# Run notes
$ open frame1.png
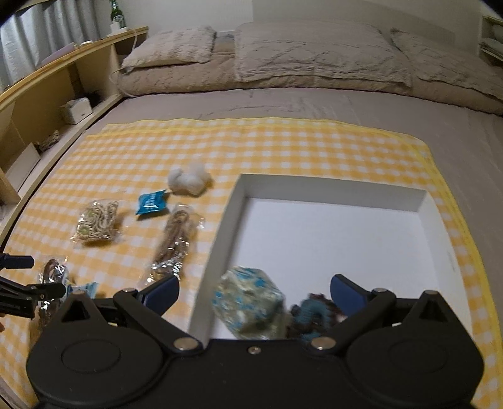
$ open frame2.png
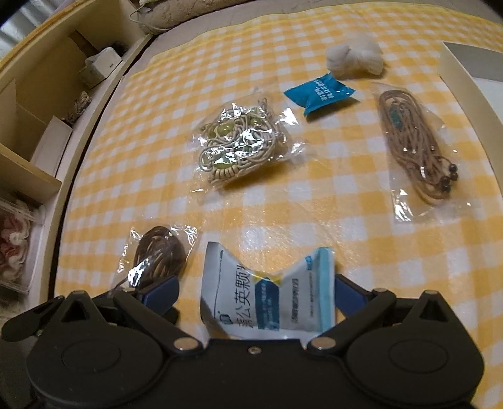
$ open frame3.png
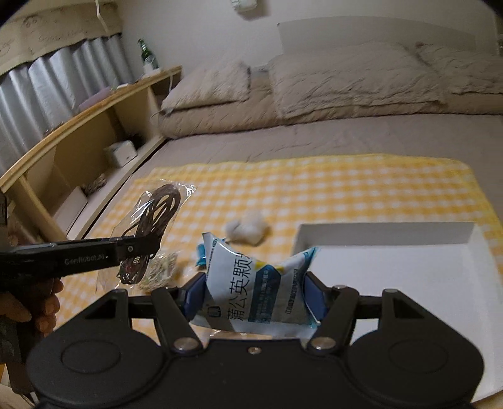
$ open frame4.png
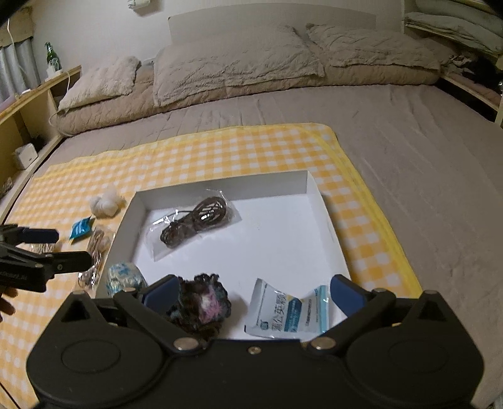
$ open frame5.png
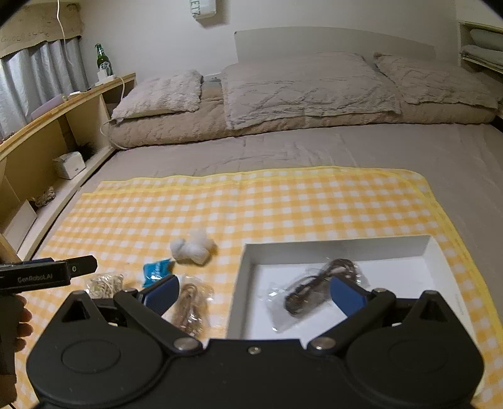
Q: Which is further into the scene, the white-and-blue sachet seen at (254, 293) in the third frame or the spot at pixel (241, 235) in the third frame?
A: Between the white-and-blue sachet seen at (254, 293) in the third frame and the spot at pixel (241, 235) in the third frame, the one lying at greater depth is the spot at pixel (241, 235) in the third frame.
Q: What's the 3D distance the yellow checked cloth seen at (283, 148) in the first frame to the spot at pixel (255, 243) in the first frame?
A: The real-world distance between the yellow checked cloth seen at (283, 148) in the first frame and the spot at pixel (255, 243) in the first frame is approximately 24.3 cm.
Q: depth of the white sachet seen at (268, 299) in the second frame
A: From the look of it, the white sachet seen at (268, 299) in the second frame is 13.6 cm from the camera.
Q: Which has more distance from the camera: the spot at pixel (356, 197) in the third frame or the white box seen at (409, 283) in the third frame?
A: Given the white box seen at (409, 283) in the third frame and the spot at pixel (356, 197) in the third frame, the farther one from the lens is the spot at pixel (356, 197) in the third frame.
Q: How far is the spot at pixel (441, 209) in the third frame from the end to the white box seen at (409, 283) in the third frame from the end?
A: The straight-line distance between the spot at pixel (441, 209) in the third frame from the end and the white box seen at (409, 283) in the third frame from the end is 19.5 cm.
